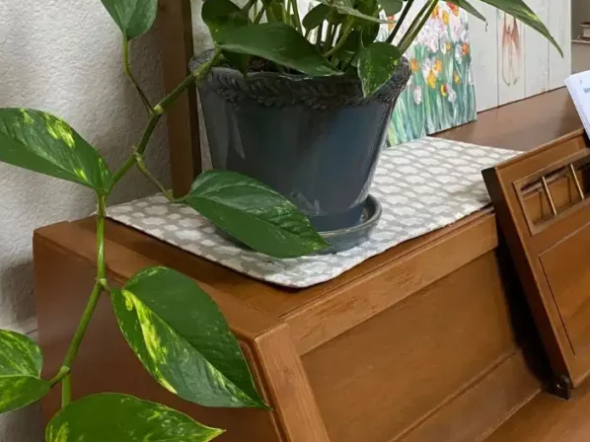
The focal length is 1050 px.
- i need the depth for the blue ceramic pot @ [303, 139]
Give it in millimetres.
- about 852 millimetres
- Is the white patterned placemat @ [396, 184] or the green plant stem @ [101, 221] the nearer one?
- the green plant stem
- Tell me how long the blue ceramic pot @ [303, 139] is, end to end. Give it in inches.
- about 6.2 inches
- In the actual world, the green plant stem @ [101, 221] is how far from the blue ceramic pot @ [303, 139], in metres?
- about 0.177 metres
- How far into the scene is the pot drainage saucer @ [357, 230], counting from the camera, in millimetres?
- about 896 millimetres
